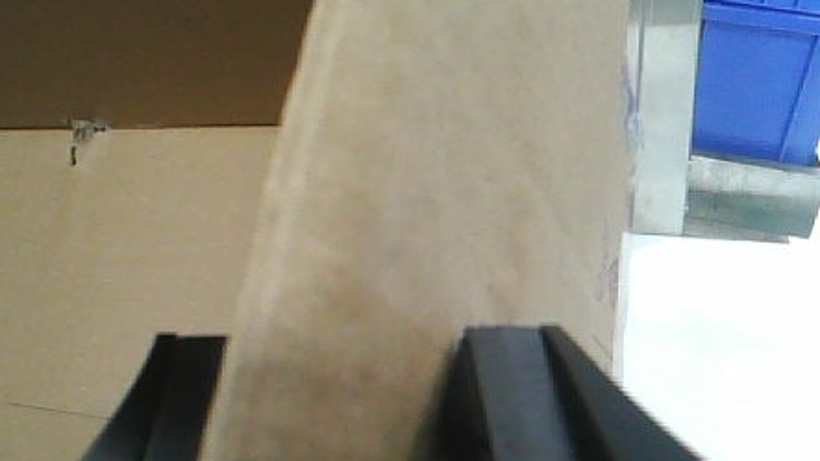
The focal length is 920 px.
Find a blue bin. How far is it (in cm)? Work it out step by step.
Location: (774, 62)
Edges: (776, 160), (791, 12)
Apparent size = √((791 - 776)² + (160 - 12)²) = 149 px
Actual size ≈ 14.3 cm
Distance = focal length × actual size / apparent size = 920 × 14.3 / 149 = 88.3 cm
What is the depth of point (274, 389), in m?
0.073
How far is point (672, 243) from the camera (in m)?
0.862
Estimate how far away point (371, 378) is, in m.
0.084
